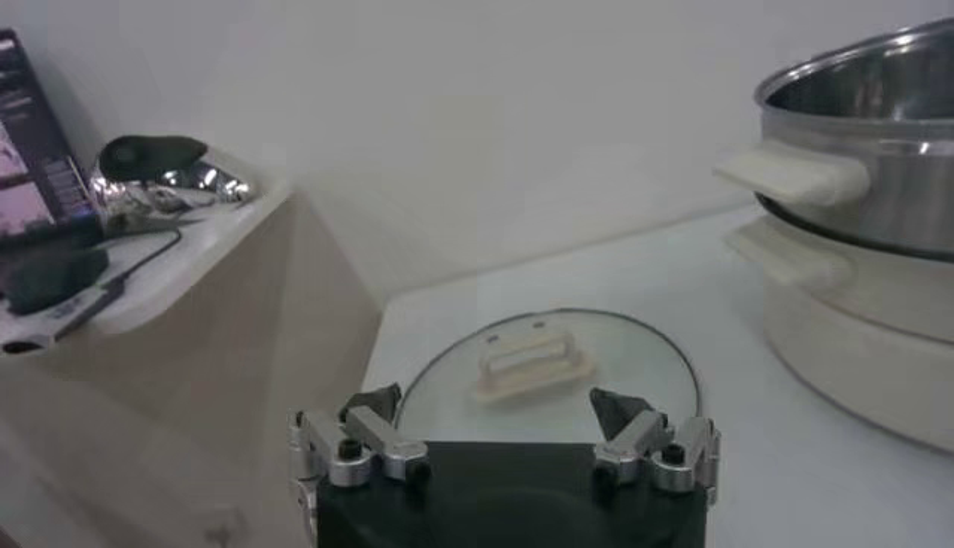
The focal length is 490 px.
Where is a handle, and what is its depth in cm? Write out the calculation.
Position in the image: (802, 177)
Edges: (729, 160), (866, 192)
Size in pixels = √((866 − 729)² + (192 − 160)²) = 141 px
Physical size ≈ 8.1 cm
Distance = focal length × physical size / size in pixels = 490 × 8.1 / 141 = 28.1 cm
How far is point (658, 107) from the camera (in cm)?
63.1
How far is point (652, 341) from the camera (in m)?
0.49
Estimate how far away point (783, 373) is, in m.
0.41
